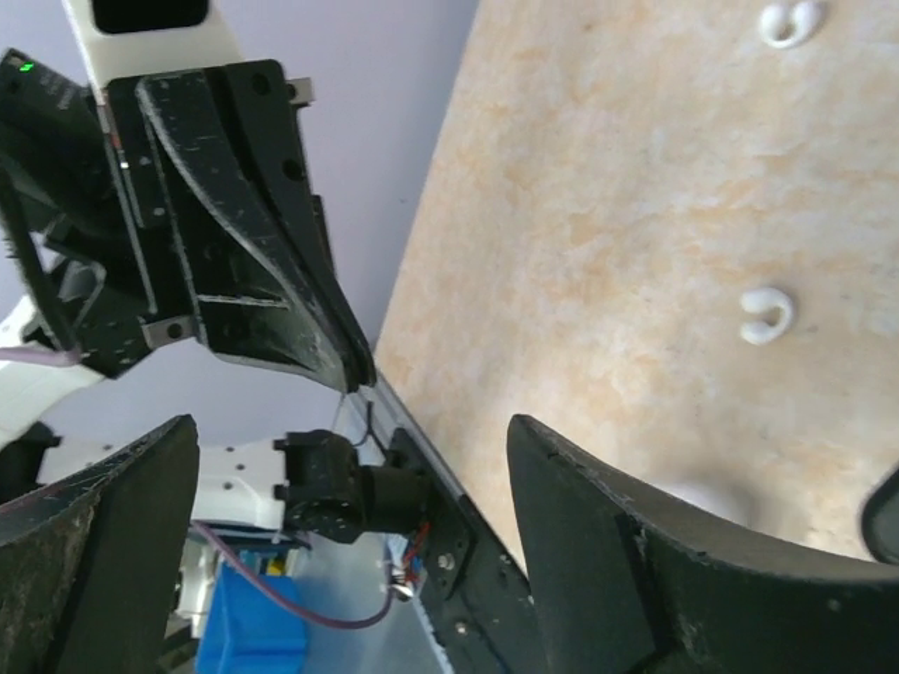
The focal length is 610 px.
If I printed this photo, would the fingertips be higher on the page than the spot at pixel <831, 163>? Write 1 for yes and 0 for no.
0
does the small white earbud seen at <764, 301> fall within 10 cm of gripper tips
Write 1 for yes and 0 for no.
0
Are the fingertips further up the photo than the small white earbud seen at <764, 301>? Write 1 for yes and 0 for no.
0
